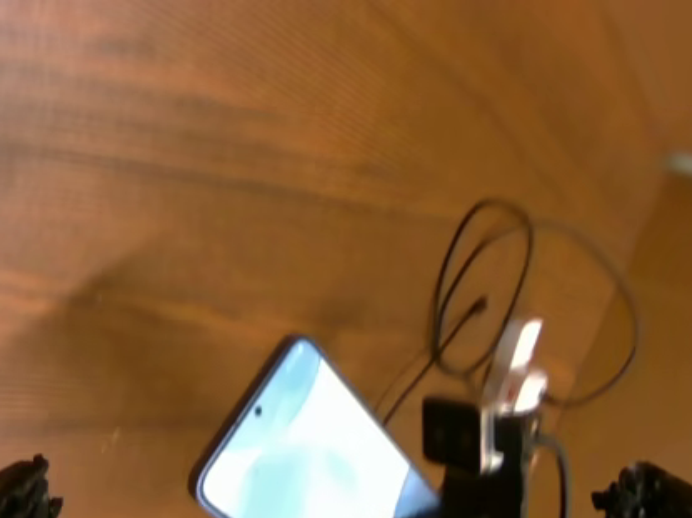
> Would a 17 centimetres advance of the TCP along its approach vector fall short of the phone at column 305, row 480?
No.
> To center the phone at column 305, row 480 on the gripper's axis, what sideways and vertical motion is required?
0.4 centimetres to the left / 8.8 centimetres down.
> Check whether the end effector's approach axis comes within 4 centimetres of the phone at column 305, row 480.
No.
